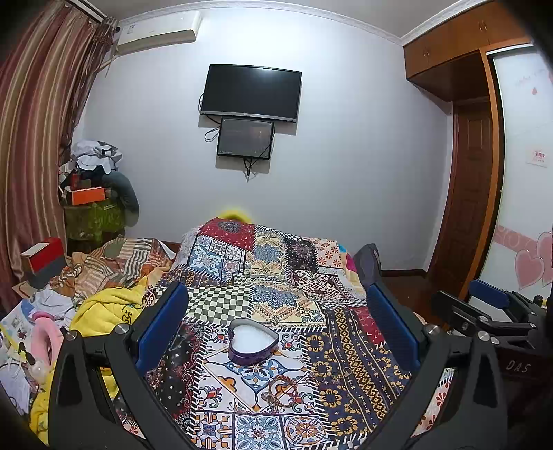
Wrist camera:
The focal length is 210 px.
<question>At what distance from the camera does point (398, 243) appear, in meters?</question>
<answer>1.890</answer>
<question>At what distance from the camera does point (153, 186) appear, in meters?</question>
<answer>1.531</answer>
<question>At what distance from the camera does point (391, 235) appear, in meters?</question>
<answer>1.853</answer>
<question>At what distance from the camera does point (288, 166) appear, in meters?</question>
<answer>1.604</answer>
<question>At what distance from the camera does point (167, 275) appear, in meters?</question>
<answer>0.656</answer>
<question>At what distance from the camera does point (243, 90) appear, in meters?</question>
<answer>1.351</answer>
